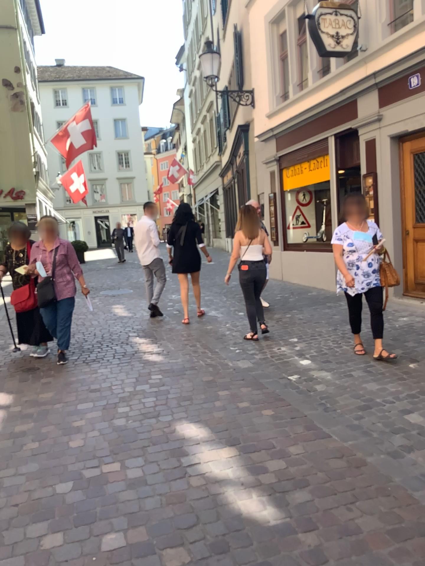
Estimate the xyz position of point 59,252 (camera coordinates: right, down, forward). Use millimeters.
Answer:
(-1611, -307, 4918)

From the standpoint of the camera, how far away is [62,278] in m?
4.87

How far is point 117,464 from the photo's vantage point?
106 inches

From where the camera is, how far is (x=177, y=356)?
191 inches

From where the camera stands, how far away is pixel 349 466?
2578 millimetres

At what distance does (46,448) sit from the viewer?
116 inches

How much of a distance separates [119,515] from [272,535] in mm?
723

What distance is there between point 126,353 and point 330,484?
3.01 meters

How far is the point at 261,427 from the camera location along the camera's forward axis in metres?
3.12

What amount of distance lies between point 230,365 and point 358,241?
1.68m

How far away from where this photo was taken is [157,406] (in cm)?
352

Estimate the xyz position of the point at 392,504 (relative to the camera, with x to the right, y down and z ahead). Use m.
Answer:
(0.84, 1.05, 2.22)

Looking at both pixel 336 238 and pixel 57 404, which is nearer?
pixel 57 404

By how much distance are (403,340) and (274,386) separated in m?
1.58

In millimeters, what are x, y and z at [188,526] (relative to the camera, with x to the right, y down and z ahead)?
(-114, 1105, 2113)

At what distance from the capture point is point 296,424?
314 centimetres

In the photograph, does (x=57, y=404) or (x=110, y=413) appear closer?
(x=110, y=413)

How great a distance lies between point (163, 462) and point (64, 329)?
2.59 metres

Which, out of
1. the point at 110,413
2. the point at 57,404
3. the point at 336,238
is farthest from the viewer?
the point at 336,238

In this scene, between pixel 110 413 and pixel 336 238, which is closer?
pixel 110 413

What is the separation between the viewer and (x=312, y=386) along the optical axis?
3832 mm

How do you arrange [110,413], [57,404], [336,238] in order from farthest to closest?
[336,238] → [57,404] → [110,413]

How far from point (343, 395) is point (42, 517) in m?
2.27
